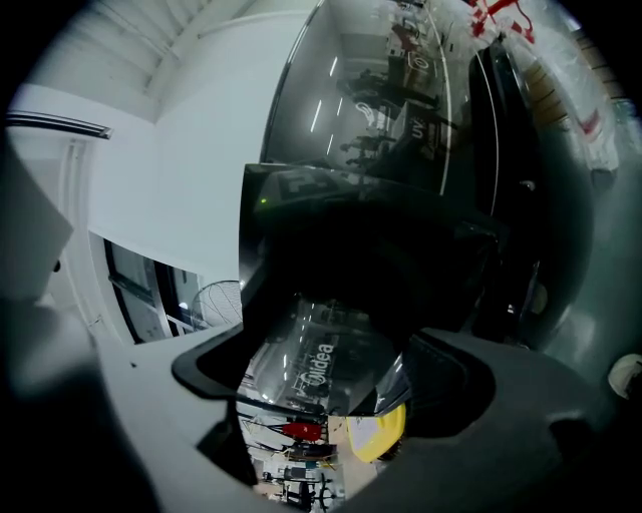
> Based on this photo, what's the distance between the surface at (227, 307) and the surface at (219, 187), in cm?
About 77.1 cm.
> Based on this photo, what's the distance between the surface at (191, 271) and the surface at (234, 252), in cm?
About 40.1 cm.
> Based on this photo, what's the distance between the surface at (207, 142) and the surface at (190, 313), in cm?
About 155.1 cm.
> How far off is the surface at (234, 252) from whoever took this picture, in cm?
Approximately 87.1 cm.
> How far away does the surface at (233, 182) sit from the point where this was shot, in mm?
773 mm from the camera.
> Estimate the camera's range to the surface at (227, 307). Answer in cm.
Roughly 88.9 cm.
